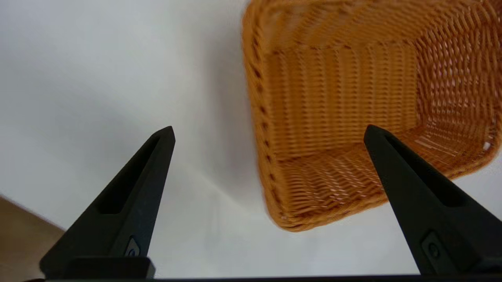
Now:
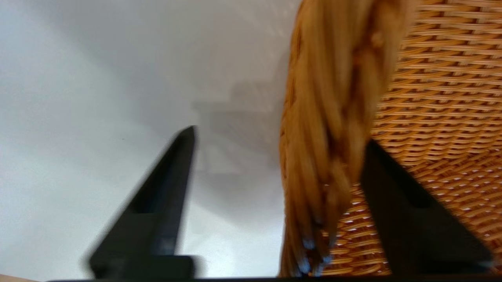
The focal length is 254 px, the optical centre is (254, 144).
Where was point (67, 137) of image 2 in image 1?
[140, 136]
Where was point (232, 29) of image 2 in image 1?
[220, 76]
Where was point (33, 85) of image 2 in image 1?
[130, 107]
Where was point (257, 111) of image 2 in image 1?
[239, 118]
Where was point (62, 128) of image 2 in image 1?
[139, 130]
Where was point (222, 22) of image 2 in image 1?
[215, 73]
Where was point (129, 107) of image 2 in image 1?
[172, 117]
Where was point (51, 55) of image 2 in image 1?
[140, 93]
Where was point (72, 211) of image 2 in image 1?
hidden
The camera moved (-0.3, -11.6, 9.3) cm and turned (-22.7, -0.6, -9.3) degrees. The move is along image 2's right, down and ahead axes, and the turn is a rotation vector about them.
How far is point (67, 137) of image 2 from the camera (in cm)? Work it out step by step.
Same point in image 1: (140, 136)
Lens distortion: small
With the camera's turn undone = (140, 136) rotated by (22.7, 0.6, 9.3) degrees = (142, 8)
Shift in y = 8 - 137 = -129 px
Pixels from centre = 8 - 144 = -136 px
Depth = (focal length * move down - pixels from centre * move ahead) / shift = (254 * (-11.6) - (-136) * 9.3) / (-129) = (-2946.4 - (-1264.8)) / (-129) = -1681.6 / (-129) = 13.0 cm
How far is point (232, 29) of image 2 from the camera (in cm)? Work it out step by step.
Same point in image 1: (220, 76)
Lens distortion: small
With the camera's turn undone = (220, 76) rotated by (22.7, 0.6, 9.3) degrees = (239, -58)
Shift in y = -58 - 29 = -87 px
Pixels from centre = -58 - 144 = -202 px
Depth = (focal length * move down - pixels from centre * move ahead) / shift = (254 * (-11.6) - (-202) * 9.3) / (-87) = (-2946.4 - (-1878.6)) / (-87) = -1067.8 / (-87) = 12.3 cm
